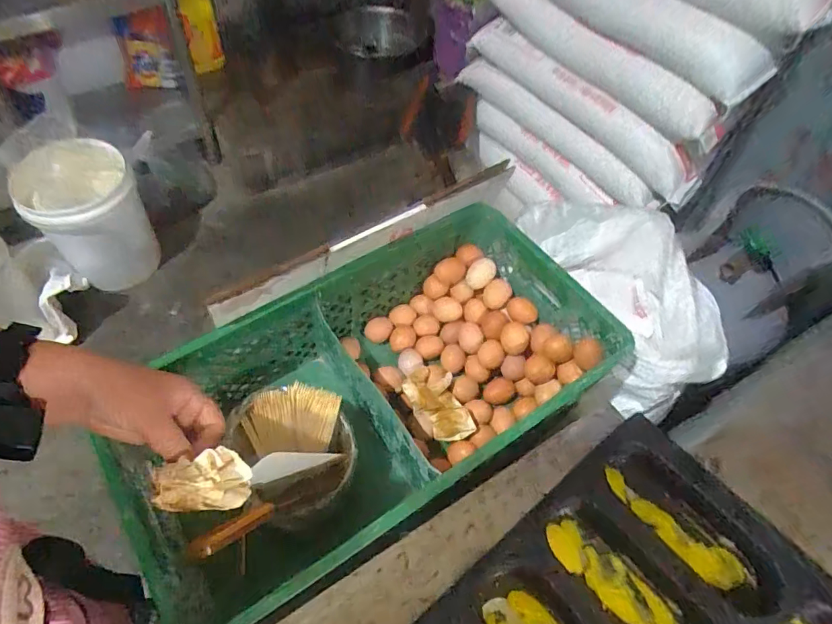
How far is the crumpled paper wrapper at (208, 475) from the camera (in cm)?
35.6
